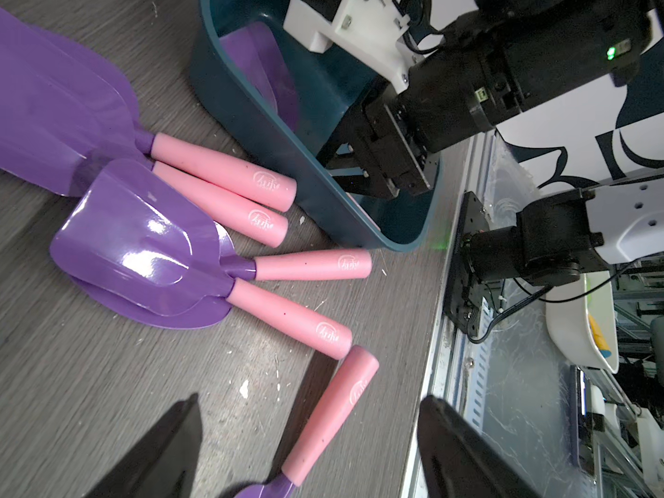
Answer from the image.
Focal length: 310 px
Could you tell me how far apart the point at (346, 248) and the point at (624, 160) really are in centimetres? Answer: 61.3 cm
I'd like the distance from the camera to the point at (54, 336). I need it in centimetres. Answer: 15.5 cm
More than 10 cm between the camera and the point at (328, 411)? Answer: yes
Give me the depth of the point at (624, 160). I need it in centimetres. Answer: 60.1 cm
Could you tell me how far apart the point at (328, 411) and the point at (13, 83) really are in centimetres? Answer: 26.6 cm
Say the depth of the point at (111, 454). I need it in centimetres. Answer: 16.4 cm
